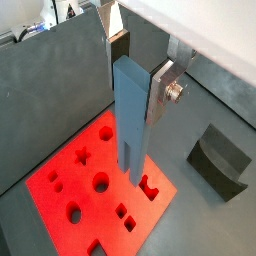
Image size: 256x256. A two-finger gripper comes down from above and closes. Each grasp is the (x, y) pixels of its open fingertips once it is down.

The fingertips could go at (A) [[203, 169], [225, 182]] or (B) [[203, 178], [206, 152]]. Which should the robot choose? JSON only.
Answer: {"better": "B", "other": "finger_hits_object"}

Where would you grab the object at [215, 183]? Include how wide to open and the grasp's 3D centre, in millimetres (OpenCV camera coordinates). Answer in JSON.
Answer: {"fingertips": [[228, 173], [232, 200]], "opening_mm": 49, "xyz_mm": [241, 98, 355]}

